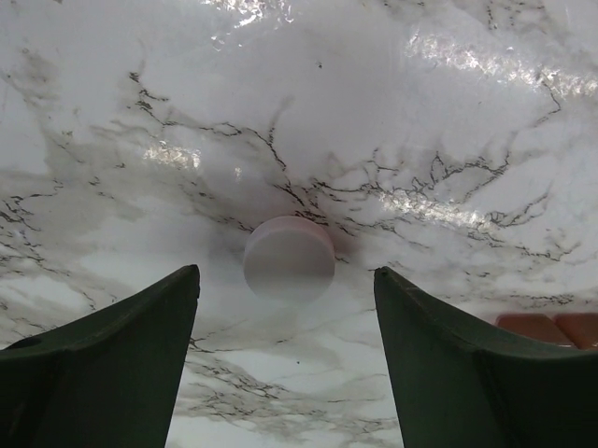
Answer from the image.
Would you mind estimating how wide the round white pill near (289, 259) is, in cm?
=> 3.8 cm
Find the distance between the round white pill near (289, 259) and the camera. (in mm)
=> 152 mm
